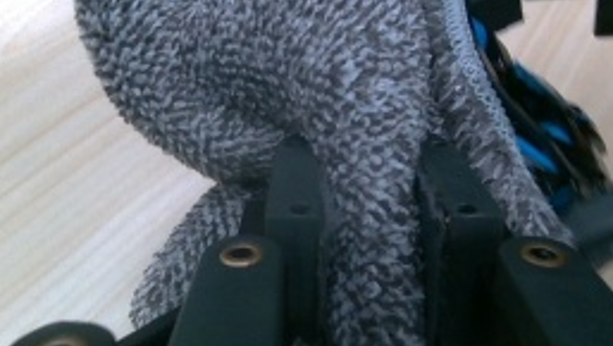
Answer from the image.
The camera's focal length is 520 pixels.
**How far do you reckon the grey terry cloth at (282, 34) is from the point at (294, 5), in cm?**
Straight line: 0.6 cm.

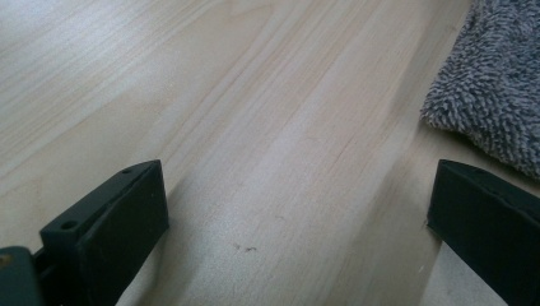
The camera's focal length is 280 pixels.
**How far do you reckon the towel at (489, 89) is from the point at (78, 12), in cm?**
Straight line: 19.5 cm.

